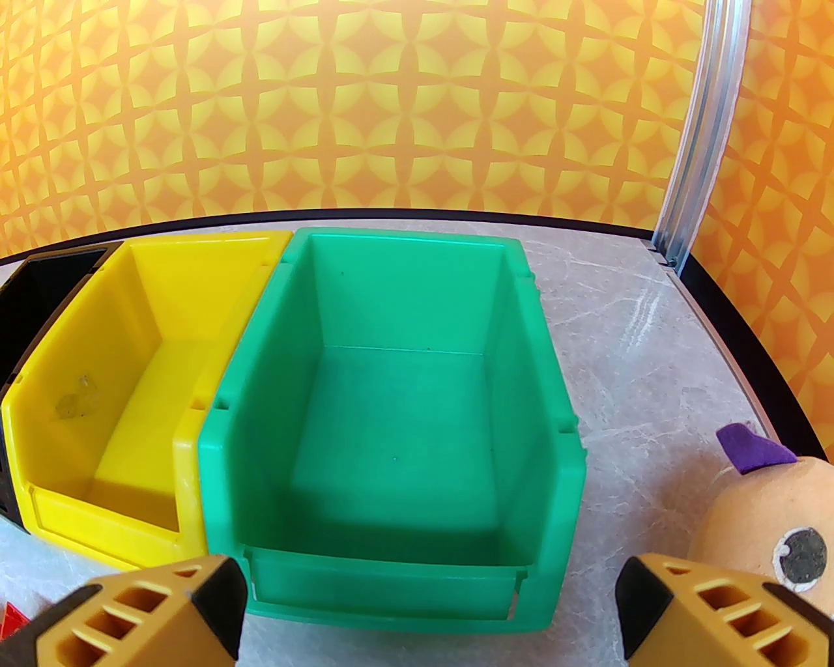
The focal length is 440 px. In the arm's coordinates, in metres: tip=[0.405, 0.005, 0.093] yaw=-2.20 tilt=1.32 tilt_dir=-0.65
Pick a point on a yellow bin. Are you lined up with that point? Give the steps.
Yellow bin: at (98, 404)
Going straight down, the gripper lands at: (415, 629)
Offset right in the image ≈ -0.179 m
Offset up in the image ≈ 0.093 m
Image right, in the arm's axes = (cos(yaw), sin(yaw)) = (cos(-2.20), sin(-2.20)) = (-0.589, -0.808)
Image up, in the arm's axes = (-sin(yaw), cos(yaw)) = (0.808, -0.589)
Move = offset right · image right + offset up · image up = -0.179 · (-0.589, -0.808) + 0.093 · (0.808, -0.589) = (0.181, 0.090) m
Target = tip + move = (0.405, 0.005) + (0.181, 0.090) = (0.586, 0.095) m
Length of the move = √(0.181² + 0.090²) = 0.202 m
Lined up (within 0.02 m)? 0.202 ≥ 0.02, so no
